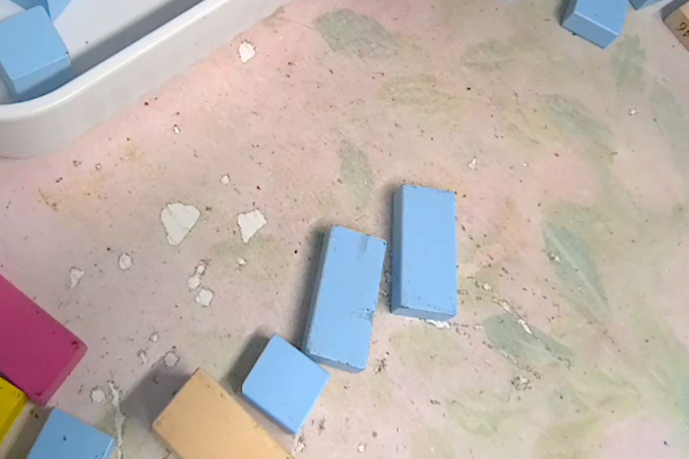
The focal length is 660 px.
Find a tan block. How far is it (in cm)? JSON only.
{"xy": [228, 450], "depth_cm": 26.0}
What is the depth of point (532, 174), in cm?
36.7
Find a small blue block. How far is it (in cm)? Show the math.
Location: (284, 382)
Opposite edges: (254, 361), (313, 406)
Apparent size = sqrt((313 - 254)^2 + (406 - 361)^2) = 74 px
Real size ≈ 3.2 cm
Distance = focal length * real size / apparent size = 660 * 3.2 / 74 = 28.5 cm
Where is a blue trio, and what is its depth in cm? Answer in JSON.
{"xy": [593, 13], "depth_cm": 40.0}
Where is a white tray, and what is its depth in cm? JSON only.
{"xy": [132, 64], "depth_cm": 28.4}
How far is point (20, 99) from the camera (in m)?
0.317
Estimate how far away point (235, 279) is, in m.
0.315
